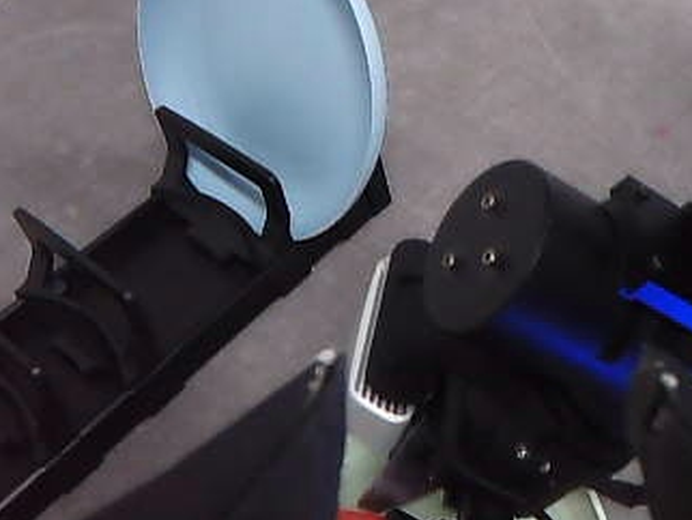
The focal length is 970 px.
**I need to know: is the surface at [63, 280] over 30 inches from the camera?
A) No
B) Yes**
A)

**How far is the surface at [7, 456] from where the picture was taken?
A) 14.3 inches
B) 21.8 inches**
B)

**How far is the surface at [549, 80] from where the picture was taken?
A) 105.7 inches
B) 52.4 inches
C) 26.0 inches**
C)

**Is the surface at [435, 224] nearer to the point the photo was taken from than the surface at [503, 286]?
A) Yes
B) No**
B)

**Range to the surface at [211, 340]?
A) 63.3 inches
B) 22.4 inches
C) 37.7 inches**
B)

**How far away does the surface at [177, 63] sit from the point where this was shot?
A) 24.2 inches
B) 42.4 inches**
A)

